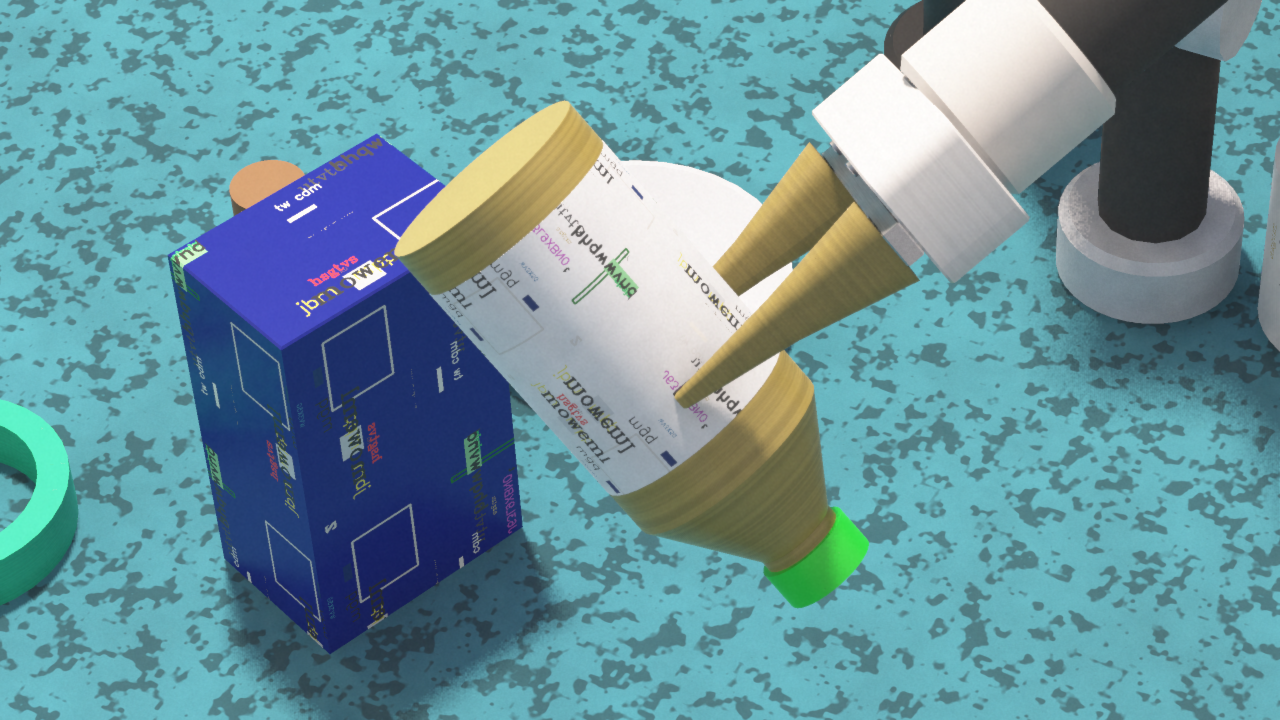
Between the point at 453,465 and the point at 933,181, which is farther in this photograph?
the point at 453,465

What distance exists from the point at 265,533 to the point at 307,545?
34mm

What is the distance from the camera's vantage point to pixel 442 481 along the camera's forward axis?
1344mm

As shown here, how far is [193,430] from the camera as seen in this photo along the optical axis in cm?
144.5

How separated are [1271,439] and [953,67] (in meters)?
0.475

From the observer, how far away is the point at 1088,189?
4.841 feet

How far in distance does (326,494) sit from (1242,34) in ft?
1.335

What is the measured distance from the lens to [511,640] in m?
1.355

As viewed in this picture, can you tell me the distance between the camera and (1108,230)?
1.457m

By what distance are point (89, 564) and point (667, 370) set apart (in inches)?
18.68

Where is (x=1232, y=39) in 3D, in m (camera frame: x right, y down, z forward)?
(0.233, -0.126, 1.369)

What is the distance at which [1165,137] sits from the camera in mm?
1409

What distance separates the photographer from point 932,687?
132.9 cm

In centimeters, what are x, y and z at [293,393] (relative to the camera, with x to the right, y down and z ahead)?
(-12.5, 1.2, 125.4)

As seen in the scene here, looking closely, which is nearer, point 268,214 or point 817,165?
point 817,165

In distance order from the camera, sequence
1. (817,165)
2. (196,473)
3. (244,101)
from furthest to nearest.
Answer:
1. (244,101)
2. (196,473)
3. (817,165)

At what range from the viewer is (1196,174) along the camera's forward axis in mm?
1431
